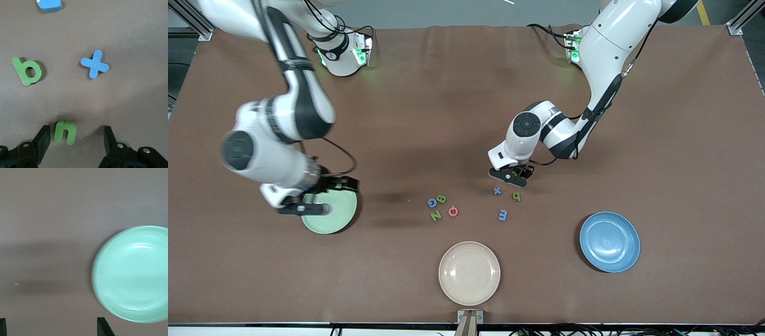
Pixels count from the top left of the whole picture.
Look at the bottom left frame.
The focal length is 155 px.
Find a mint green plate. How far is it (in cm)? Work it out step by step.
Position in the image: (140, 273)
Edge pixels: (139, 226), (139, 322)
Size in the image = 322 − 226 = 96 px
Real size ≈ 20.0 cm
Depth = focal length × real size / size in the image = 155 × 20.0 / 96 = 32.3 cm
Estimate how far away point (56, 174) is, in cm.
31.1
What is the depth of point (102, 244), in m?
0.325
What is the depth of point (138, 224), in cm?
31.0
